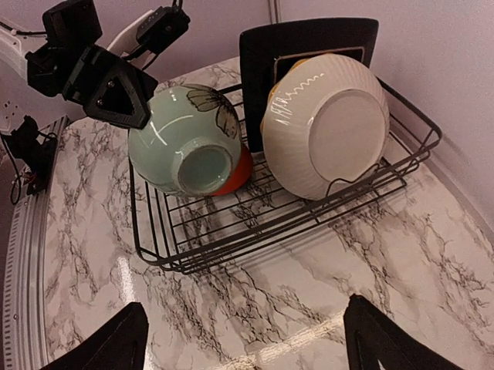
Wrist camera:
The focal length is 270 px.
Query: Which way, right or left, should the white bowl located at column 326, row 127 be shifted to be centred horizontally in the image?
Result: Left
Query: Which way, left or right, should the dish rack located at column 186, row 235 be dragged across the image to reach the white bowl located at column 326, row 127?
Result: Right
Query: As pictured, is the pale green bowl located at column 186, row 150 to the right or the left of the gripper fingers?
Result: Left
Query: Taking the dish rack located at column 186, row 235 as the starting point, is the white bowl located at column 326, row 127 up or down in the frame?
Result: Up
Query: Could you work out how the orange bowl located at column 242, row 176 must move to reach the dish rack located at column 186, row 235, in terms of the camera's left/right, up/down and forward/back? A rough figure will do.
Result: Left: 83 millimetres, down: 87 millimetres, back: 14 millimetres
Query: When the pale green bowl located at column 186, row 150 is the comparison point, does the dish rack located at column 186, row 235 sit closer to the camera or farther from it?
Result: Farther
